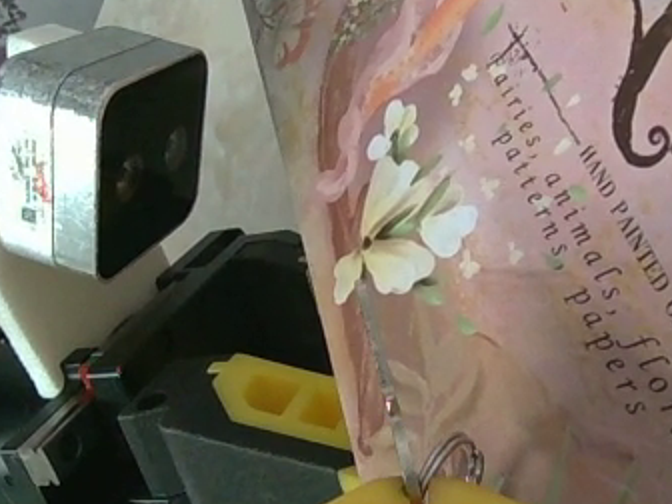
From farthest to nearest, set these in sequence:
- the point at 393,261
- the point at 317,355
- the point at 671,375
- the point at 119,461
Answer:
the point at 317,355, the point at 119,461, the point at 393,261, the point at 671,375

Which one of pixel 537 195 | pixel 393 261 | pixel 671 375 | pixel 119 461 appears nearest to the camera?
pixel 671 375

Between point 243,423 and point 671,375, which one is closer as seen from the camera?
point 671,375

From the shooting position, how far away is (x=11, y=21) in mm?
661

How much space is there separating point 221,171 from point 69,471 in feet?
0.774

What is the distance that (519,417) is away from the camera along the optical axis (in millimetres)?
103

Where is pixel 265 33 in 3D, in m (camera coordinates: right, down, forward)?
(-0.016, -0.051, 0.184)

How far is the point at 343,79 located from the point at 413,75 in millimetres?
22

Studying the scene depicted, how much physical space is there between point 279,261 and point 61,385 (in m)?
0.059

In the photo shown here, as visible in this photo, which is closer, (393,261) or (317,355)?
(393,261)

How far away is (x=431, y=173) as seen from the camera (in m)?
0.127

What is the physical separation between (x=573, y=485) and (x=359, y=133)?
0.248 feet

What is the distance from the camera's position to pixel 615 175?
9.8 cm

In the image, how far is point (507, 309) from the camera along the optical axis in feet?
0.357

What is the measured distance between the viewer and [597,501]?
0.303 feet

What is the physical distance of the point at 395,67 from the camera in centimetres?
14.1

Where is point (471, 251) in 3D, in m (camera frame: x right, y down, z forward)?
(0.020, 0.000, 0.116)

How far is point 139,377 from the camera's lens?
17.2 cm

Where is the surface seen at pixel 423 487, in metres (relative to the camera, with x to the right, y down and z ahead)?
(0.010, 0.026, 0.088)

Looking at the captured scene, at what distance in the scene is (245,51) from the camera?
15.56 inches

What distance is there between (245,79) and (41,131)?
0.242 meters

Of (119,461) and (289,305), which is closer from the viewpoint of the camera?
(119,461)

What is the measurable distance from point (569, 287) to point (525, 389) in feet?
0.049
